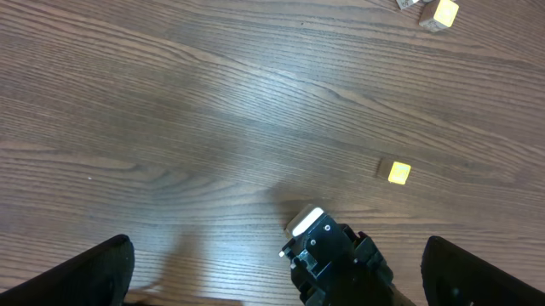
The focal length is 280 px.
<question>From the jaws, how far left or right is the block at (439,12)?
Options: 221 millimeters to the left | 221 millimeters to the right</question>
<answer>221 millimeters to the right</answer>
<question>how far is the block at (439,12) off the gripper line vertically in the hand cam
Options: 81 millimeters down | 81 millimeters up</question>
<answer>81 millimeters up</answer>
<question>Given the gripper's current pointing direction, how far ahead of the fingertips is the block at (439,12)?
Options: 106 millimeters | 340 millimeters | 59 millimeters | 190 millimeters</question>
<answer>340 millimeters</answer>
